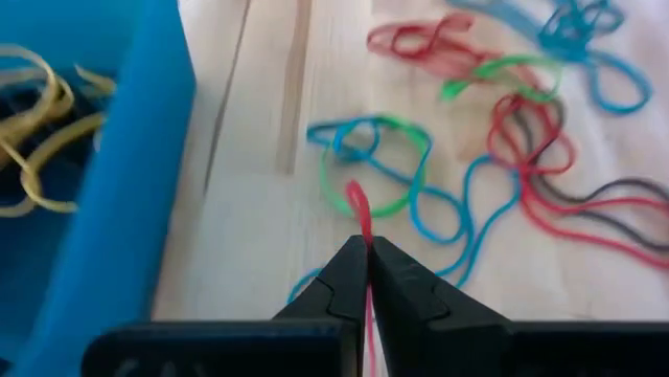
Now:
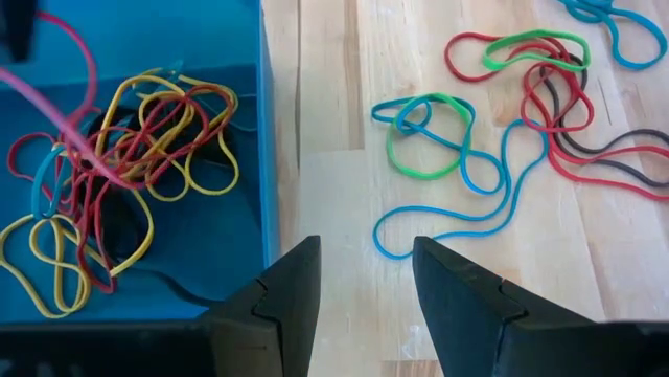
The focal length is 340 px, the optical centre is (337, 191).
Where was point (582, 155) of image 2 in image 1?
[562, 203]
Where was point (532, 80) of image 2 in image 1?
[502, 113]
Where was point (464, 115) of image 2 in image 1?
[419, 144]
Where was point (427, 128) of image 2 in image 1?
[373, 156]
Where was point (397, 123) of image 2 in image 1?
[335, 144]
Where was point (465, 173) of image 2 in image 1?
[416, 213]
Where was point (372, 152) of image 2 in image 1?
[302, 182]
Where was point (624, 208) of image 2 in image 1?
[617, 275]
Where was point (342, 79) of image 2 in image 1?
[279, 93]
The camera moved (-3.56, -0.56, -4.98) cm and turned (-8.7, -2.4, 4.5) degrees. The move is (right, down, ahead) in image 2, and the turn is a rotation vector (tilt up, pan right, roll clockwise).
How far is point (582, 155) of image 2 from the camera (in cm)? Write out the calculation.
In image 1: (562, 203)
Lens distortion: small
Corrected for the turn = (562, 203) rotated by (8.7, 2.4, -4.5) degrees = (584, 132)
Parallax in y = 132 - 155 = -23 px
Pixels from centre = 132 - 191 = -59 px
Depth = (focal length * move down - pixels from centre * move ahead) / parallax = (340 * (-0.56) - (-59) * (-4.98)) / (-23) = (-190.4 - 293.82) / (-23) = -484.22 / (-23) = 21.1 cm
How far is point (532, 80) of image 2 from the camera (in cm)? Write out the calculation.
In image 1: (502, 113)
Lens distortion: small
Corrected for the turn = (502, 113) rotated by (8.7, 2.4, -4.5) degrees = (520, 39)
Parallax in y = 39 - 80 = -41 px
Pixels from centre = 39 - 191 = -152 px
Depth = (focal length * move down - pixels from centre * move ahead) / parallax = (340 * (-0.56) - (-152) * (-4.98)) / (-41) = (-190.4 - 756.96) / (-41) = -947.36 / (-41) = 23.1 cm
